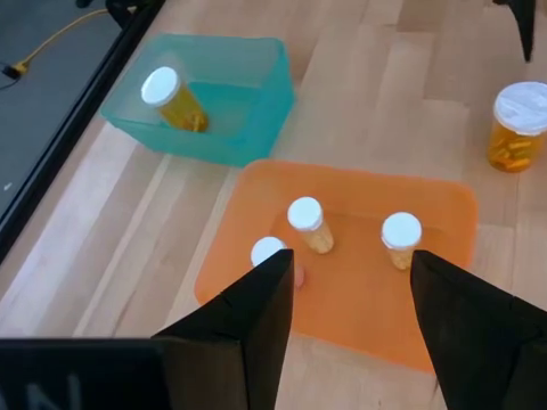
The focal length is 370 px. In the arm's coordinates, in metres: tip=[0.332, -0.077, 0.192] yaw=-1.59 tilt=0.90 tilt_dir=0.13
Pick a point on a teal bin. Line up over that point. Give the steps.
Teal bin: at (231, 67)
Spot straight below the gripper: (382, 368)
Offset right in the picture ≈ -0.145 m
Offset up in the picture ≈ 0.326 m
Picture right, in the arm's axes = (cos(yaw), sin(yaw)) = (cos(-1.59), sin(-1.59)) = (-0.019, -1.000)
Picture up, in the arm's axes = (-sin(yaw), cos(yaw)) = (1.000, -0.019)
Move = offset right * picture right + offset up * picture up = -0.145 * (-0.019, -1.000) + 0.326 * (1.000, -0.019) = (0.329, 0.139) m
Target = tip + move = (0.332, -0.077) + (0.329, 0.139) = (0.661, 0.062) m
Distance to move = sqrt(0.329^2 + 0.139^2) = 0.357 m
Already lined up (within 0.02 m)? 0.357 >= 0.02, so no
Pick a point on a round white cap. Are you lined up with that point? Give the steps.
Round white cap: at (399, 235)
Spot straight below the gripper: (382, 368)
Offset right in the picture ≈ 0.021 m
Offset up in the picture ≈ 0.075 m
Picture right, in the arm's axes = (cos(yaw), sin(yaw)) = (cos(-1.59), sin(-1.59)) = (-0.019, -1.000)
Picture up, in the arm's axes = (-sin(yaw), cos(yaw)) = (1.000, -0.019)
Move = offset right * picture right + offset up * picture up = 0.021 * (-0.019, -1.000) + 0.075 * (1.000, -0.019) = (0.075, -0.022) m
Target = tip + move = (0.332, -0.077) + (0.075, -0.022) = (0.407, -0.099) m
Distance to move = sqrt(0.075^2 + (-0.022)^2) = 0.078 m
Lined up (within 0.02 m)? 0.078 >= 0.02, so no
